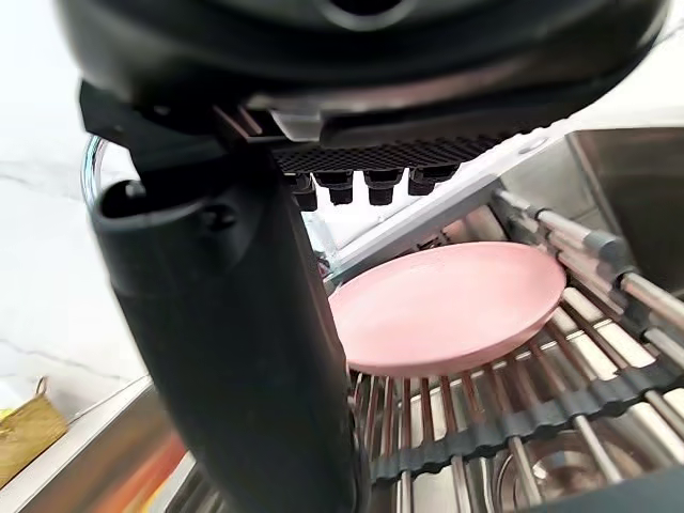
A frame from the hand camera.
**Question:** How far is it from the surface at (159, 255) over to the surface at (312, 140)? Roughly is fine. Reply in plain English.
**Answer:** The surface at (159, 255) and the surface at (312, 140) sit about 3 centimetres from each other.

**Question:** What's the distance between the surface at (317, 461) and the surface at (207, 341)? Roughly is fine. Reply in plain English.
**Answer:** Measured point to point, the surface at (317, 461) and the surface at (207, 341) are 4 centimetres apart.

**Question:** The surface at (28, 89) from the surface at (245, 469), distance? Roughly is fine. Reply in plain English.
**Answer:** In the real scene, the surface at (28, 89) and the surface at (245, 469) are separated by 74 centimetres, point to point.

**Question:** Distance from camera: which is greater, the surface at (159, 255) or the surface at (175, 488)? Reply in plain English.
**Answer:** Comparing the surface at (159, 255) with the surface at (175, 488), the object at greater depth is the surface at (175, 488).

**Question:** How far away from the viewer does the surface at (312, 140) sit? Roughly is fine. Reply in plain English.
**Answer:** The surface at (312, 140) is at a depth of 6 centimetres.

**Question:** What's the range from the camera to the surface at (207, 341)? Roughly is fine. Reply in plain English.
**Answer:** Seen from the camera, the surface at (207, 341) lies at a depth of 5 centimetres.

**Question:** What's the camera's distance to the surface at (28, 89)? Roughly is fine. Reply in plain English.
**Answer:** The camera sees the surface at (28, 89) at a depth of 51 centimetres.

